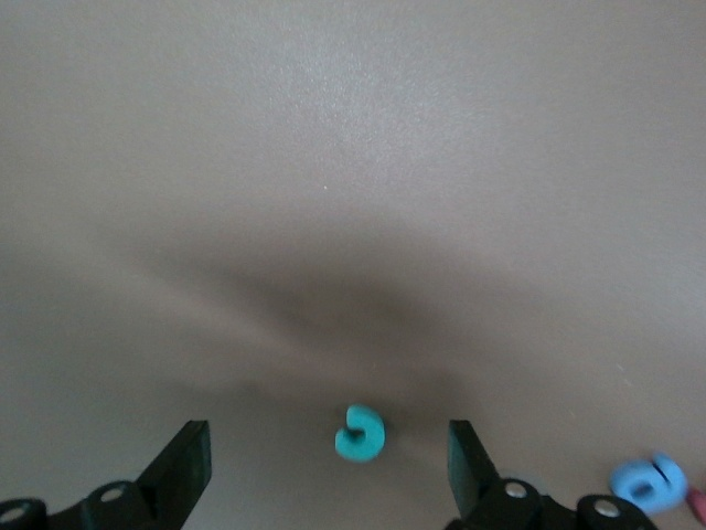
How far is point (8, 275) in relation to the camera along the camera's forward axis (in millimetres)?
199

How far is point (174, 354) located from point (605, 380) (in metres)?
0.208

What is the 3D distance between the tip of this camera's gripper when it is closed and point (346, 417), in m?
0.044

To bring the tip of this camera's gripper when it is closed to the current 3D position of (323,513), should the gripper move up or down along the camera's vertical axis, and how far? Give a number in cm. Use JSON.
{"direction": "down", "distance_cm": 6.5}

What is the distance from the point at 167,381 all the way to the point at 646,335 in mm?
232

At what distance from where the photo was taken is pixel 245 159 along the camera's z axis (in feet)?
0.614

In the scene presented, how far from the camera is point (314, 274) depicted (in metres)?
0.197

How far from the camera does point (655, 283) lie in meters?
0.196

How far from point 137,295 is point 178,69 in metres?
0.103

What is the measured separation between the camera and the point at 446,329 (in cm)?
20.1

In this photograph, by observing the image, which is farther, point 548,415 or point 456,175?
point 548,415

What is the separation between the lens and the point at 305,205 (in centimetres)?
19.1

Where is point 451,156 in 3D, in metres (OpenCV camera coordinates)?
(0.042, -0.049, 0.186)

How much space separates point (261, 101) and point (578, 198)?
5.71 inches

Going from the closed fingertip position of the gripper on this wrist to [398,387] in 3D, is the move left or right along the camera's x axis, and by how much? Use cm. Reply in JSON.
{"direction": "right", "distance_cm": 3.1}

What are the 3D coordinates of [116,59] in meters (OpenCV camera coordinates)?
(-0.102, -0.090, 0.180)

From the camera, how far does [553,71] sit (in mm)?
179

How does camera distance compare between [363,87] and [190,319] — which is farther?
[190,319]

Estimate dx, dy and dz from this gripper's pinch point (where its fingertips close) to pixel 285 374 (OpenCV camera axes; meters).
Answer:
(-0.024, -0.011, 0.042)

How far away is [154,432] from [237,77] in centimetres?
17.4

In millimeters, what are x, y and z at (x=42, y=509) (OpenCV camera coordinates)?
(-73, 56, 99)

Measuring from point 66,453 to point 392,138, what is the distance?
0.737 ft

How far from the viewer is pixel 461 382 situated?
0.206 meters

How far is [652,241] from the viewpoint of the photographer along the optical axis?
0.630 feet
